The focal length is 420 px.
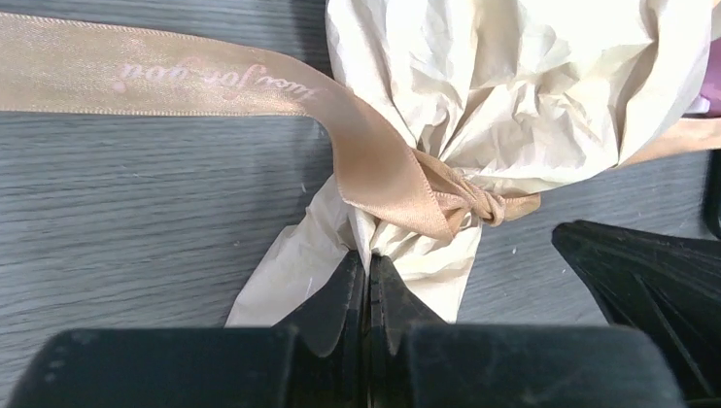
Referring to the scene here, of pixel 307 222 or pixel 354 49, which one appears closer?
pixel 354 49

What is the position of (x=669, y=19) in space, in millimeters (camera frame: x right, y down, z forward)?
(87, -52, 115)

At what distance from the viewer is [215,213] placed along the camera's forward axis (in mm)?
151

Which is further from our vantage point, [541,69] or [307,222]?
[307,222]

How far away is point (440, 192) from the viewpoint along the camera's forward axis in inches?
5.19

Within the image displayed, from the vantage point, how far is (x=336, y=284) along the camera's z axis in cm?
11.2

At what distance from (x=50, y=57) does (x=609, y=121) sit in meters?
0.167

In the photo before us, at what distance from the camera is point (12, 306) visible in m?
0.130

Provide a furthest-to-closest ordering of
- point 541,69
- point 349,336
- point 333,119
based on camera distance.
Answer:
point 333,119, point 541,69, point 349,336

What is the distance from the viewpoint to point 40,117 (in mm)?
123

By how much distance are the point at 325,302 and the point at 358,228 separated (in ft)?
0.108

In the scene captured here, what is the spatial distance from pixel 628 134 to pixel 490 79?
48mm

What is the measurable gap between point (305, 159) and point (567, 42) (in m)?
0.096

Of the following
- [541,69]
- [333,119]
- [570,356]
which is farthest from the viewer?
[333,119]

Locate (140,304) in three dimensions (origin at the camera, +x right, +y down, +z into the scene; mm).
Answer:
(-76, 35, 146)

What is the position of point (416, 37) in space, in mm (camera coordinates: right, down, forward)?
(16, -48, 120)

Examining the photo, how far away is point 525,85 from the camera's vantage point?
13.1 cm

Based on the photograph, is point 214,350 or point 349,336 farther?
point 349,336

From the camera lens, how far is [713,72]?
229 millimetres

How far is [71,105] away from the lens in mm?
126

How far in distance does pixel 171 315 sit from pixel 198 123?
6.9 cm

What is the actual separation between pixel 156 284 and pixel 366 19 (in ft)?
0.368

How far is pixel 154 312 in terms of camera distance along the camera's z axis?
14.9 centimetres
